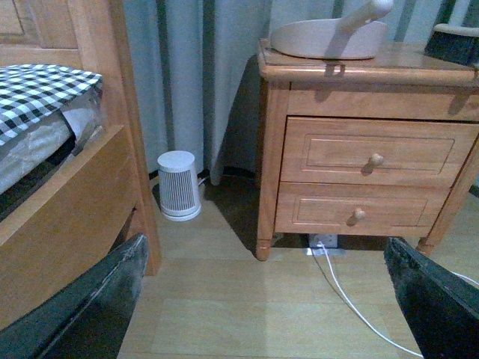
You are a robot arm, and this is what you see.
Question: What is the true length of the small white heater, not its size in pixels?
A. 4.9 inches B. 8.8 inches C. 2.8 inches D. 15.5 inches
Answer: B

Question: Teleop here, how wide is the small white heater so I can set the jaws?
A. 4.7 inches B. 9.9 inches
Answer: A

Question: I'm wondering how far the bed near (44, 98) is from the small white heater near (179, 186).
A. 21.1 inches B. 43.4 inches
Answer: A

